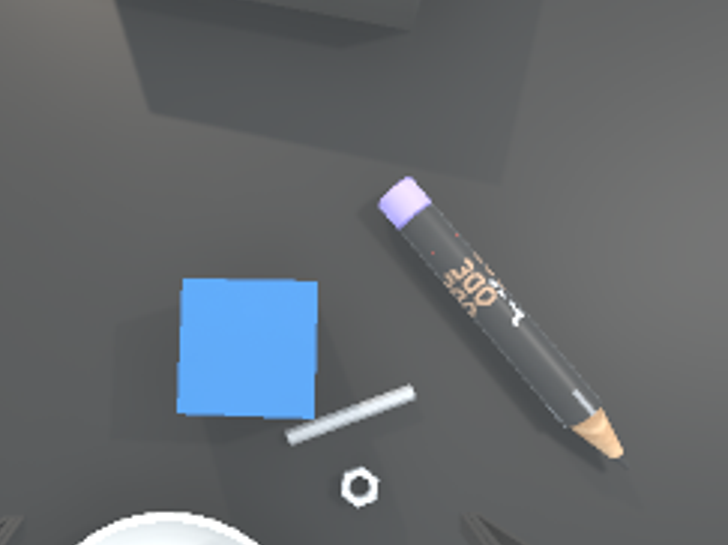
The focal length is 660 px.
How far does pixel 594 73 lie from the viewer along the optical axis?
0.288m

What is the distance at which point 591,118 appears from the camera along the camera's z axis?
285mm

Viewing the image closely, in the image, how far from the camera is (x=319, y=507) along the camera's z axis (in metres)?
0.248

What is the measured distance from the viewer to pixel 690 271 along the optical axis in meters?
0.277

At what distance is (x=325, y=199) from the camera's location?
27.0 centimetres

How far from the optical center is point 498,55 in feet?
0.940

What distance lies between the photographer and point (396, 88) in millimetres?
281
